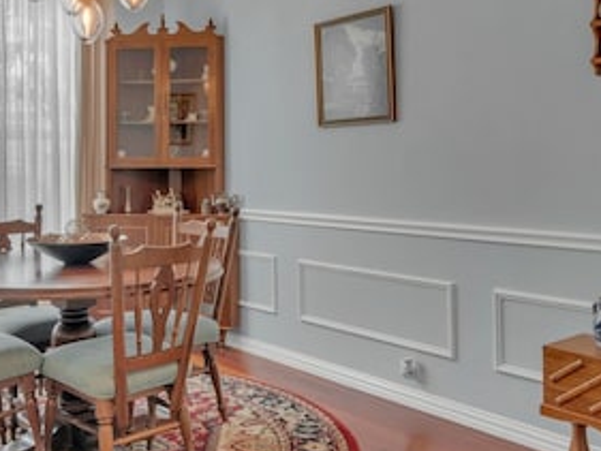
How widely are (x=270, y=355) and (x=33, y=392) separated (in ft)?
6.40

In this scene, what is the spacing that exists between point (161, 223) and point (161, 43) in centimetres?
120

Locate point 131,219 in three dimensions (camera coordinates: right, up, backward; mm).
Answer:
(-1090, 44, -4412)

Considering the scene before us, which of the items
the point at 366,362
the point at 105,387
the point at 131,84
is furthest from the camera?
the point at 131,84

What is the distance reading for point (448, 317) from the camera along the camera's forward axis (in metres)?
3.37

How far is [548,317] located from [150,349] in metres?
1.61

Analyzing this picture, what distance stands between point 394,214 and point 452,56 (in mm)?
824

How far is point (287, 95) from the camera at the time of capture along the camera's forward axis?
4.15 m

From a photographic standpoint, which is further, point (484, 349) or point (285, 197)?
point (285, 197)

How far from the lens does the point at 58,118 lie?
176 inches

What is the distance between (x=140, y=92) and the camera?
15.0ft

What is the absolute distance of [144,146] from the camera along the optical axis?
15.1 ft

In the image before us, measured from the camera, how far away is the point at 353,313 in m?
3.85

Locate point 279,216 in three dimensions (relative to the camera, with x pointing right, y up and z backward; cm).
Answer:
(-14, 6, -427)

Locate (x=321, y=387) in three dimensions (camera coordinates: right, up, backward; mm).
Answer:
(100, -864, -3849)

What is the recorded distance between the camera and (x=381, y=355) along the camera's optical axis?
3717 millimetres

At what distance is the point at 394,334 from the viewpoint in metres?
3.64

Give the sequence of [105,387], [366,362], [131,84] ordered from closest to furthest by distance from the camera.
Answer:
[105,387] < [366,362] < [131,84]

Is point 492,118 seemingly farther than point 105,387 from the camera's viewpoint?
Yes

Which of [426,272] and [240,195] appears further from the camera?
[240,195]

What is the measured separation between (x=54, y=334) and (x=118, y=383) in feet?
2.16

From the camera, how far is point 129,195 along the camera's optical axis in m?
4.75

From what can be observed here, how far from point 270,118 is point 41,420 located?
2209 mm
